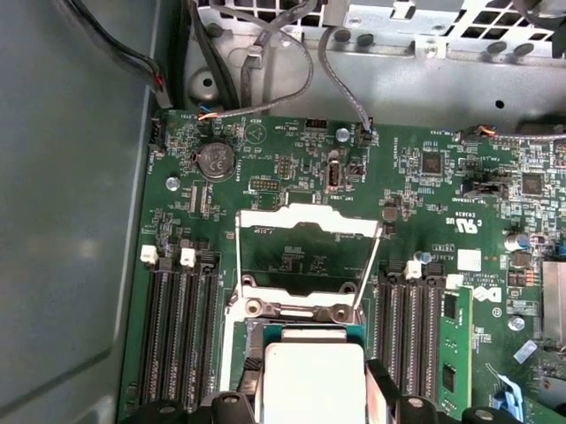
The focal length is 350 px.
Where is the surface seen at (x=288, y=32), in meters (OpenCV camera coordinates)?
(0.003, -0.116, 0.219)

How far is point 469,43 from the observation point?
21.8cm

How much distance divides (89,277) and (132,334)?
0.049m

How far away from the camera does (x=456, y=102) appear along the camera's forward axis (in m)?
0.219

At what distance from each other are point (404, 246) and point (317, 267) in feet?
0.163

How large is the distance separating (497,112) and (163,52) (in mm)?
211

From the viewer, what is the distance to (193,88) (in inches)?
8.66

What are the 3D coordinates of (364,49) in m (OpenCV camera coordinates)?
(0.052, -0.108, 0.224)

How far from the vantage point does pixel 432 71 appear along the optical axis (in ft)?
0.727

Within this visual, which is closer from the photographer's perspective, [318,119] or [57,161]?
[57,161]

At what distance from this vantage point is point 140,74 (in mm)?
160

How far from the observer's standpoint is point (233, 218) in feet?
0.642

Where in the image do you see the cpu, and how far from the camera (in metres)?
(314,383), 0.142 metres

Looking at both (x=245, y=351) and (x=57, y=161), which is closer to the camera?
(x=57, y=161)

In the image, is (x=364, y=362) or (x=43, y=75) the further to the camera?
(x=364, y=362)

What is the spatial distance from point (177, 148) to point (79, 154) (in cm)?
6.7

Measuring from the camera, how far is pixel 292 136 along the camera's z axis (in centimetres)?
20.2

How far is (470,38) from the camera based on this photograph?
213 millimetres
